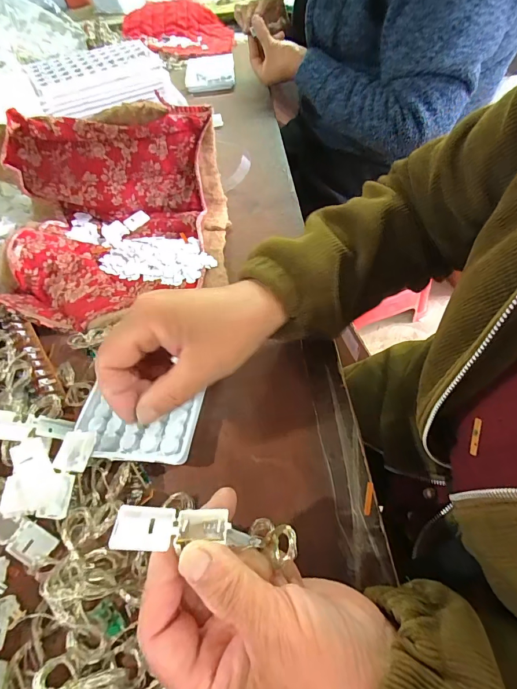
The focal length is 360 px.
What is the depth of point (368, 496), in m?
0.251
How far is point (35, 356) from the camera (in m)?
0.316
